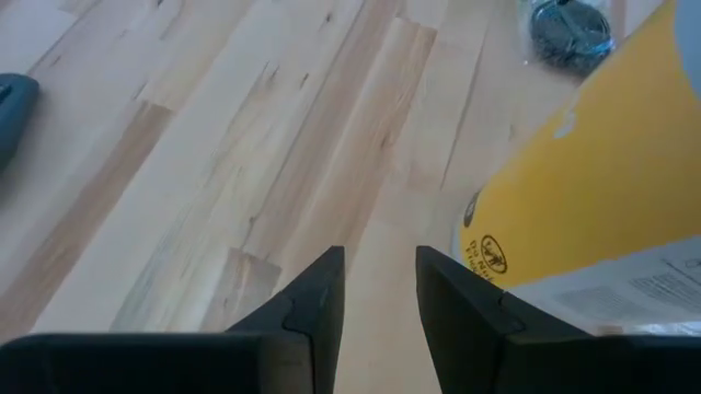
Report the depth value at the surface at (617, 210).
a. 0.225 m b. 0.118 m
b. 0.118 m
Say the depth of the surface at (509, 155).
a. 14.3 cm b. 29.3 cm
b. 29.3 cm
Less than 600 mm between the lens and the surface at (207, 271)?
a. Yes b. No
a. Yes
